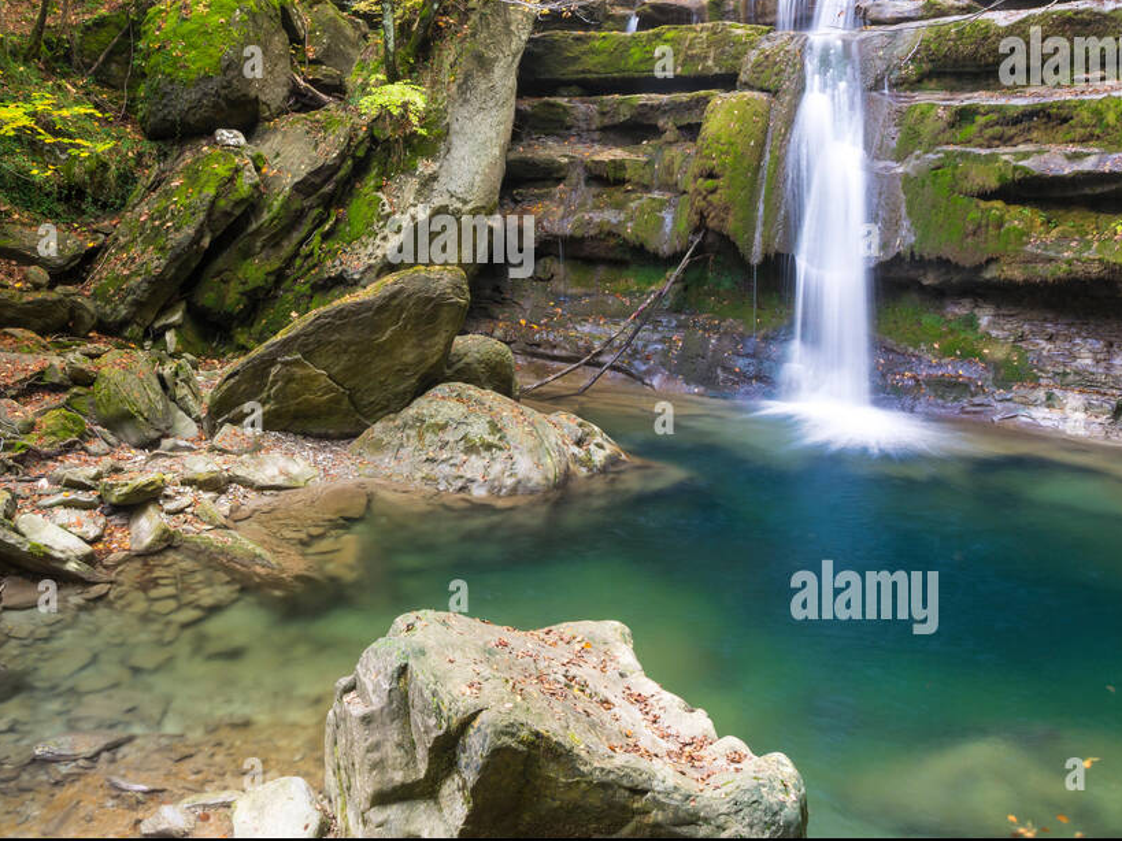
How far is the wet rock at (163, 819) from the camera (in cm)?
390.0
